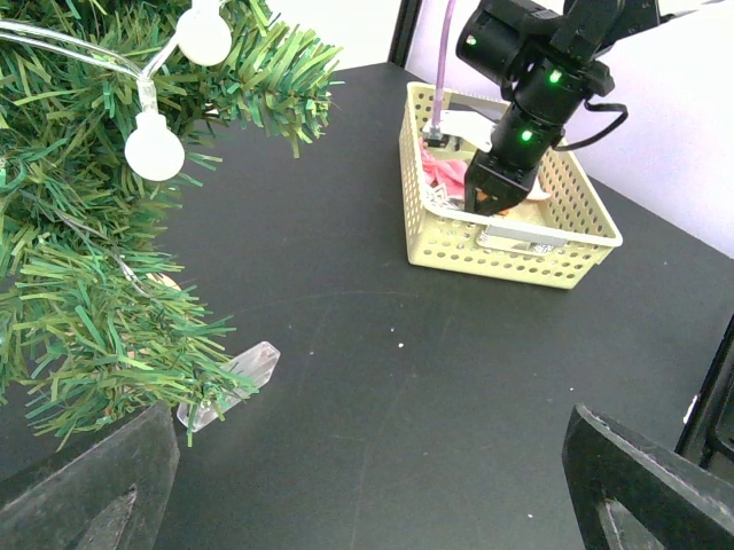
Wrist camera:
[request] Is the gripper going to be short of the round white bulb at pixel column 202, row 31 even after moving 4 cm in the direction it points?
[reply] yes
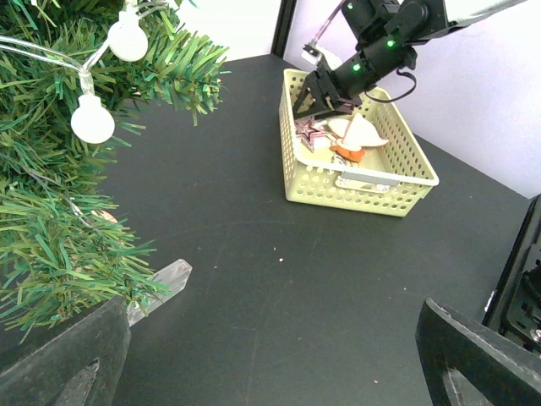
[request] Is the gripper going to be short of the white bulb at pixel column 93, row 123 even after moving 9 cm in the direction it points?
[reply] no
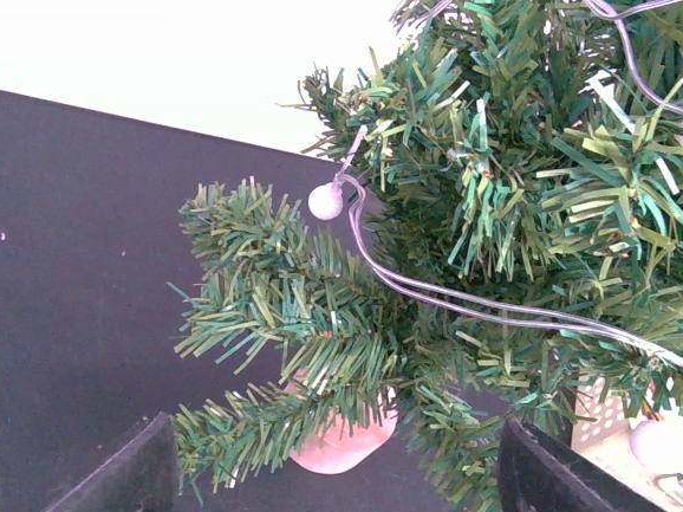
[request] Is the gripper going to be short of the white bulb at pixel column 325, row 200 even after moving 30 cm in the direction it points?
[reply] no
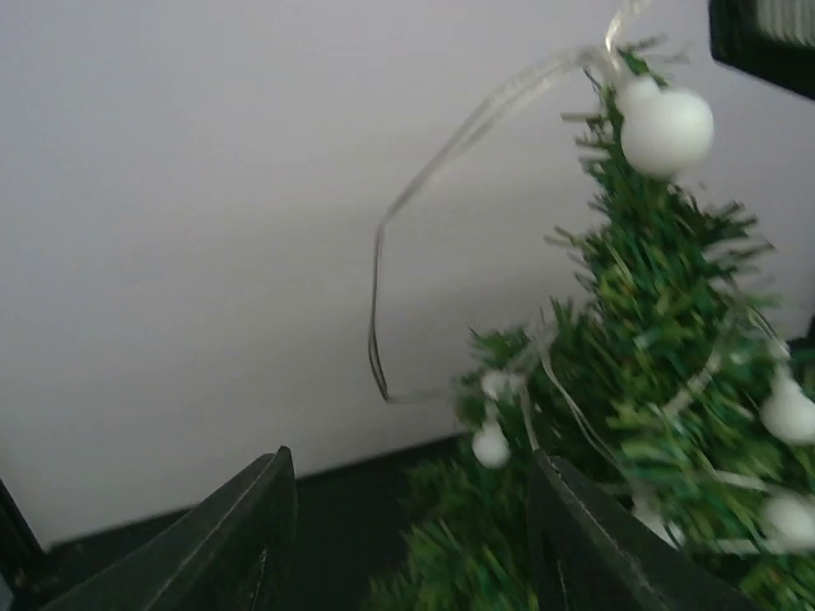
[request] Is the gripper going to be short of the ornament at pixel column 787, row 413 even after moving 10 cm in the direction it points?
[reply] no
